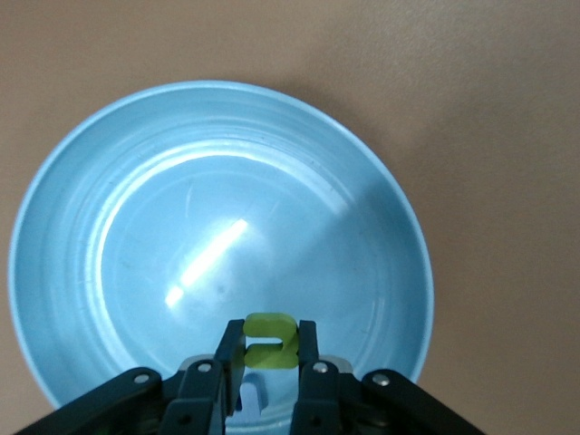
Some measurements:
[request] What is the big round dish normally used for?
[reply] Holding or serving food.
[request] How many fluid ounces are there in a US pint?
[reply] 16 US fluid ounces
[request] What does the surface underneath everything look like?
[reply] It is a plain brown surface.
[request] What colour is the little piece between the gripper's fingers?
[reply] It is lime green.
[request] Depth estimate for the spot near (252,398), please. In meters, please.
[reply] Approximately 0.185 m
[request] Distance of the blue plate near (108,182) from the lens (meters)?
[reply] Approximately 0.175 m
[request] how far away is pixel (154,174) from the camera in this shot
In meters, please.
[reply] Approximately 0.175 m
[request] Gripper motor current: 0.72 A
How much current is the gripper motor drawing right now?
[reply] 0.72 A
